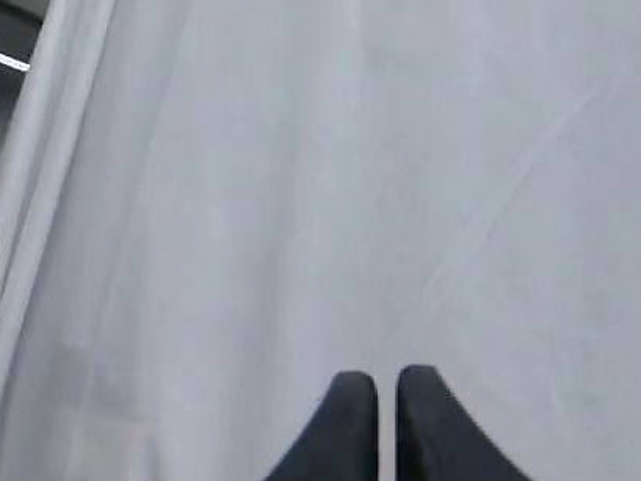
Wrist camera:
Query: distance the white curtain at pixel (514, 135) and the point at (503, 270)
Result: I'd say 131 millimetres.
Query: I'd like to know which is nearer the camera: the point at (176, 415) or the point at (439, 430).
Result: The point at (439, 430) is the nearer one.
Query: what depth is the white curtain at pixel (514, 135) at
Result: I'd estimate 737 millimetres.
